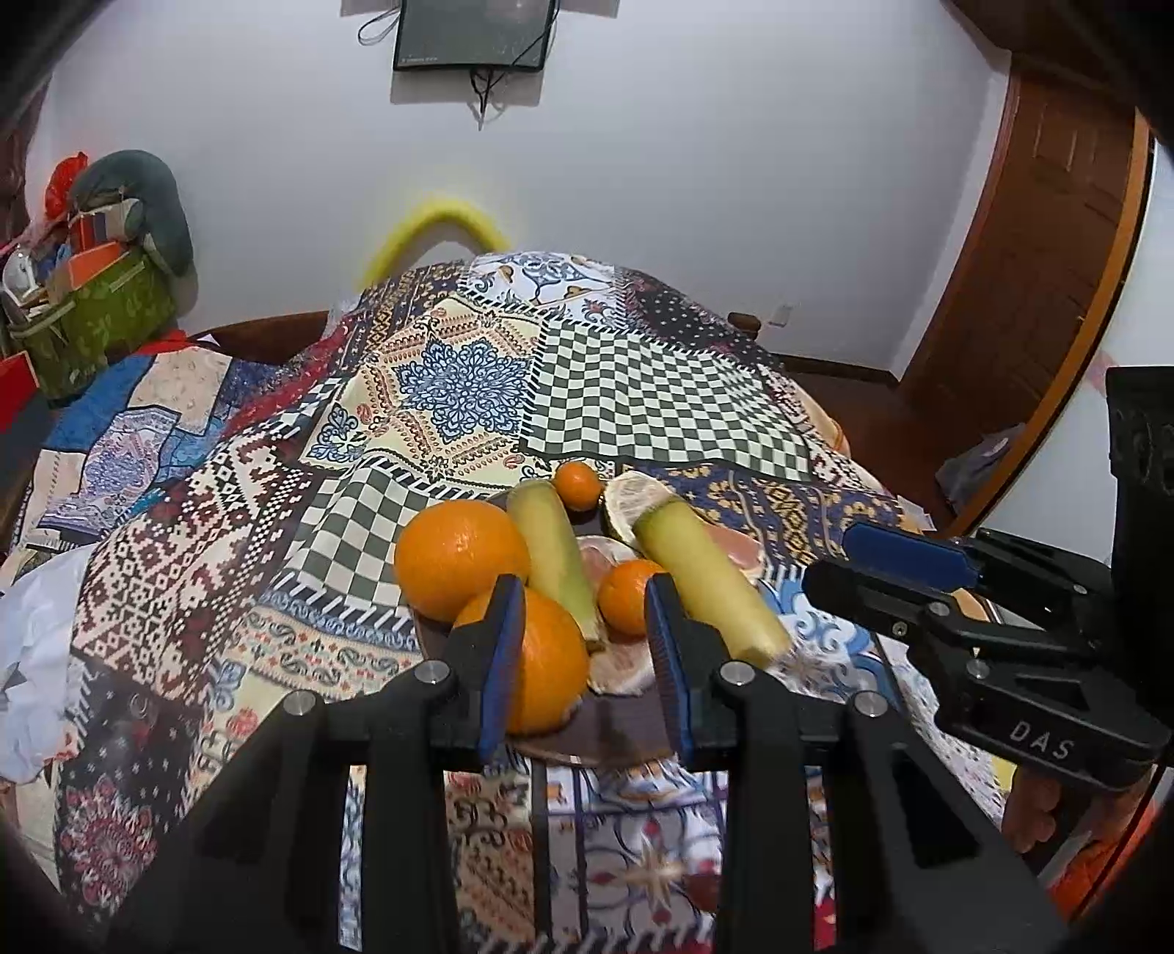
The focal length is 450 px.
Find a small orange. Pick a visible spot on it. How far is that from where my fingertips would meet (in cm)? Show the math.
Where the fingertips would meet: pixel (587, 591), depth ≈ 13.1 cm
Small orange: pixel (621, 591), depth ≈ 20.5 cm
Ahead = object depth − fingertip depth = 20.5 − 13.1 = 7.4 cm
Right of the fingertips ≈ 1.6 cm
Down from the fingertips ≈ 2.0 cm
Distance = √(ahead² + right² + down²) = √(7.4² + 1.6² + 2.0²) = 7.8 cm
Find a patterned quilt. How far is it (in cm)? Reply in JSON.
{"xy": [250, 584], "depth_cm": 20.0}
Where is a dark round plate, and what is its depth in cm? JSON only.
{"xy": [613, 730], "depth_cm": 18.7}
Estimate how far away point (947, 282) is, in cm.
145.8
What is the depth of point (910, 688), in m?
0.219
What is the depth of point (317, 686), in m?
0.172
